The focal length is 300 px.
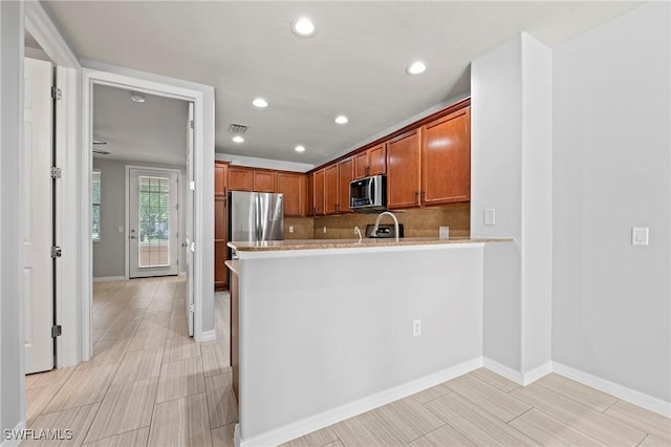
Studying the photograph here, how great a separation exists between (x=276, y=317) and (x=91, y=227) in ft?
6.47

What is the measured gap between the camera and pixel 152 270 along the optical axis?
21.0 feet

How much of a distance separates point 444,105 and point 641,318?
2.42m

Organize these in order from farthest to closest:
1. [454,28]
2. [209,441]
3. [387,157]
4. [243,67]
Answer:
[387,157] > [243,67] > [454,28] > [209,441]

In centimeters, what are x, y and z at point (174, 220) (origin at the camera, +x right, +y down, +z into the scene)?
(-352, -6, 657)

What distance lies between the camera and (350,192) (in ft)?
14.0

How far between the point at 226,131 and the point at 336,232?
249cm

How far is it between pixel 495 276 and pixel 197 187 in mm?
2661

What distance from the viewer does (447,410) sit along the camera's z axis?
1750 mm

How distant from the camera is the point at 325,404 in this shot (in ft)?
5.35

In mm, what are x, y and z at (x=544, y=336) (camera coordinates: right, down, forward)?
(1538, 829, 2207)

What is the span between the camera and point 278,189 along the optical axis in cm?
557

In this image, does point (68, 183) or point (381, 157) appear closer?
point (68, 183)

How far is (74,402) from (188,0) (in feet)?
8.20

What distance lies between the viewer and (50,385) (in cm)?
201

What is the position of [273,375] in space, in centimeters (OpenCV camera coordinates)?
(-31, 75, 149)

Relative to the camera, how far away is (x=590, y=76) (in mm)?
2049

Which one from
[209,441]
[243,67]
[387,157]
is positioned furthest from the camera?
[387,157]

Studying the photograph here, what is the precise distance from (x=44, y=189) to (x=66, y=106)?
65 cm

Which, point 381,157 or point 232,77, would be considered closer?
point 232,77

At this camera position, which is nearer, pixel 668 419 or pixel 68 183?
pixel 668 419

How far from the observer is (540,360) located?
7.11ft

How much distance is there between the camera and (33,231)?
217 centimetres
